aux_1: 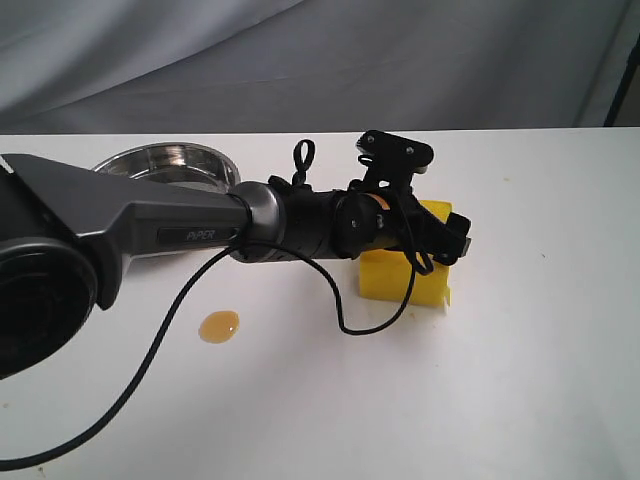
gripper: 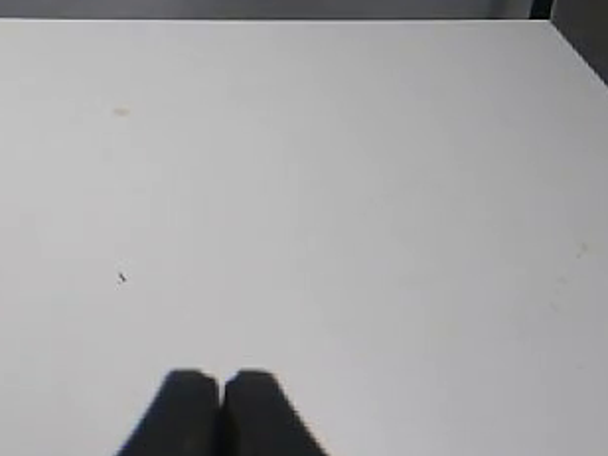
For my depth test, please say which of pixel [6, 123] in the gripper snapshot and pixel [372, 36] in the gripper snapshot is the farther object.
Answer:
pixel [372, 36] in the gripper snapshot
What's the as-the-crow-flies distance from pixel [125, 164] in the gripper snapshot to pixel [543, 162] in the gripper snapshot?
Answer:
22.3 cm
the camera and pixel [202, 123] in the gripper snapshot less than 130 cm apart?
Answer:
yes
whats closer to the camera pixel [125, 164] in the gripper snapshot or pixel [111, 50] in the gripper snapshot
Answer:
pixel [125, 164] in the gripper snapshot
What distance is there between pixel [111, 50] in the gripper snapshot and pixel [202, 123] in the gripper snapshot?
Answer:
10.9 cm
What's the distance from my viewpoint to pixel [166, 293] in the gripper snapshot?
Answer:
41.4 cm
